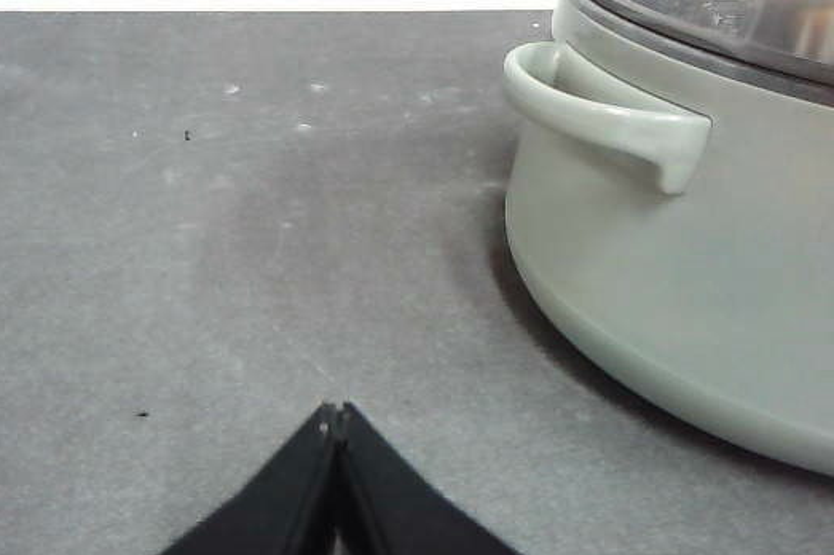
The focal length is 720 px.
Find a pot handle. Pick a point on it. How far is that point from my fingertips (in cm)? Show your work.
Where the fingertips would meet: pixel (341, 455), depth ≈ 12.3 cm
Pot handle: pixel (640, 125), depth ≈ 20.3 cm
Forward = object depth - fingertip depth = 20.3 - 12.3 = 8.0 cm
Right of the fingertips ≈ 8.4 cm
Down from the fingertips ≈ -7.3 cm
Straight-line distance = √(forward² + right² + down²) = √(8.0² + 8.4² + (-7.3)²) = 13.7 cm
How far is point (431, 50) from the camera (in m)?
0.615
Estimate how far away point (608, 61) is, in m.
0.231
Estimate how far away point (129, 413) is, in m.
0.271
